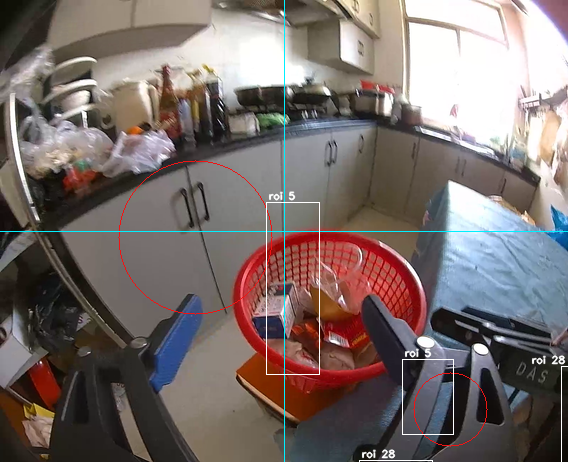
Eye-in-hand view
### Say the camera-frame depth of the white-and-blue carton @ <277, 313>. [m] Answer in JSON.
{"result_m": 0.219}

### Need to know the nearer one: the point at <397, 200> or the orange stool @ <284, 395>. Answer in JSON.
{"result": "orange stool @ <284, 395>"}

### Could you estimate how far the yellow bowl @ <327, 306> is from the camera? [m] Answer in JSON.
{"result_m": 0.263}

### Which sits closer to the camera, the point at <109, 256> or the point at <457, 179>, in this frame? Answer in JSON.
{"result": "point at <109, 256>"}

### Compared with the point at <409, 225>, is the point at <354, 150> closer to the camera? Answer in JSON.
{"result": true}

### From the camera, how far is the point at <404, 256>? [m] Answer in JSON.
{"result_m": 1.298}

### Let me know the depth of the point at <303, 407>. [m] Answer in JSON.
{"result_m": 0.244}

